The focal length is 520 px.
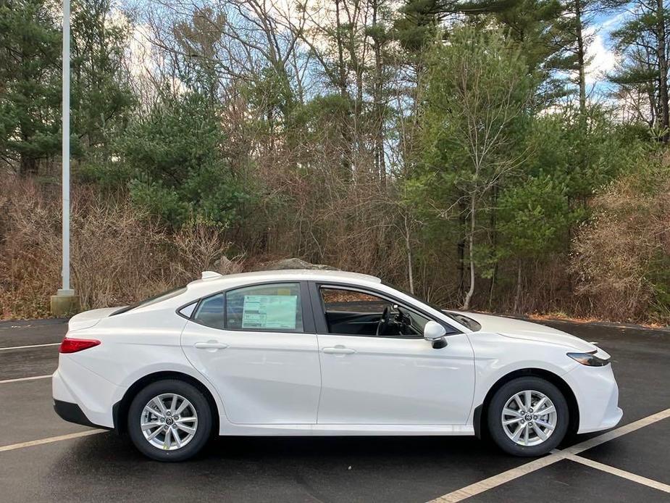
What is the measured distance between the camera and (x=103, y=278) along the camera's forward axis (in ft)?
40.8

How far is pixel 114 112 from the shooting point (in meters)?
18.7

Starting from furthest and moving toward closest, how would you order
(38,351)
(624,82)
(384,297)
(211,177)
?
(624,82)
(211,177)
(38,351)
(384,297)

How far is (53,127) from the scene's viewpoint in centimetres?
1741

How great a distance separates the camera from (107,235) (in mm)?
12711

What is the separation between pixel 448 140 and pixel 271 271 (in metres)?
9.56

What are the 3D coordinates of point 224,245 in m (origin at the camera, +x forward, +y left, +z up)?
(16.72, 3.57, 0.20)

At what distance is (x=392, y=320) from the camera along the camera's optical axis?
16.3 ft

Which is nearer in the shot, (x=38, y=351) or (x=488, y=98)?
(x=38, y=351)

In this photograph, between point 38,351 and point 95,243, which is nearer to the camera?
point 38,351

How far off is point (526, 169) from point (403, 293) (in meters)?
10.1

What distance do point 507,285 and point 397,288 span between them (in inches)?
474

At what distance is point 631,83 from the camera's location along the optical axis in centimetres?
2369

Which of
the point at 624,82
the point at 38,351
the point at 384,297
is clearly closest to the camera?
the point at 384,297

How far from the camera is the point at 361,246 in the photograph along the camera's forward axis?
1683 cm

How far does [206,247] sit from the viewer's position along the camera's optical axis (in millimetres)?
13711

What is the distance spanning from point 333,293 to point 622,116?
23047 mm

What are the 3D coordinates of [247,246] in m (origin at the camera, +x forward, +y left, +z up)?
(18.16, 3.06, 0.16)

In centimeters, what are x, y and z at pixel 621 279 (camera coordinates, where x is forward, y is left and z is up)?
(1112, -613, -60)

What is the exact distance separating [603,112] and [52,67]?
58.6 ft

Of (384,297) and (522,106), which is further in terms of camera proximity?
(522,106)

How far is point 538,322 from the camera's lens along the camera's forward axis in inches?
440

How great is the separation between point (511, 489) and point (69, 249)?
11.5 m
